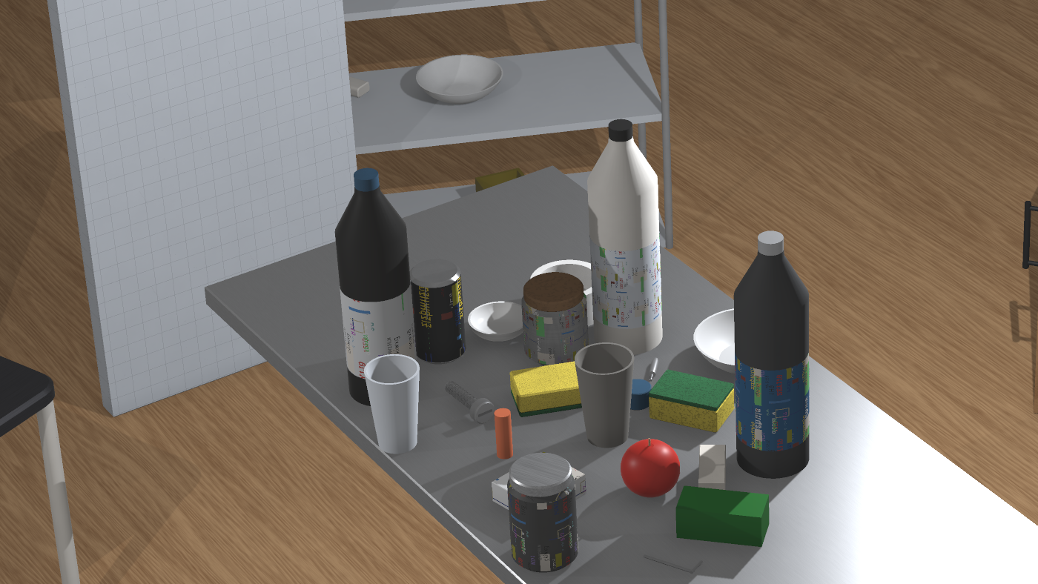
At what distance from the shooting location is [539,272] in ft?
14.133

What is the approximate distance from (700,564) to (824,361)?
2044 mm

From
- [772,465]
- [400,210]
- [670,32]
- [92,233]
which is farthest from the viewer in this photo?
[670,32]

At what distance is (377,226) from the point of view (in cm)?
402.0

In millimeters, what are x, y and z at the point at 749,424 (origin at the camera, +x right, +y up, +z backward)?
(274, -158, -3941)

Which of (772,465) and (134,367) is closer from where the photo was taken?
(772,465)

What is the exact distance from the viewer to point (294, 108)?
5708 millimetres

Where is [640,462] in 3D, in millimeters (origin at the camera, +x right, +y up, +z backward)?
(143, -201, -3911)

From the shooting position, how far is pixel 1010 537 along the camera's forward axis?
3844mm

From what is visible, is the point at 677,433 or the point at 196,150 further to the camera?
the point at 196,150

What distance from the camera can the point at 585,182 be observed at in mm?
6384

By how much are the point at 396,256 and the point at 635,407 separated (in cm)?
35.4

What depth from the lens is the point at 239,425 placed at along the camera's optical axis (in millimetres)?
5750

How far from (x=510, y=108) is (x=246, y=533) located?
41.44 inches

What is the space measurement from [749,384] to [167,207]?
196.7 cm

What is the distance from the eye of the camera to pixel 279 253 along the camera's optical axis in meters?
5.826

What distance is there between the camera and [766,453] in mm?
3950

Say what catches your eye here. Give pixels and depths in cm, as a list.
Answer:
- sponge (546, 389): 409.9 cm
- cup (605, 391): 398.8 cm
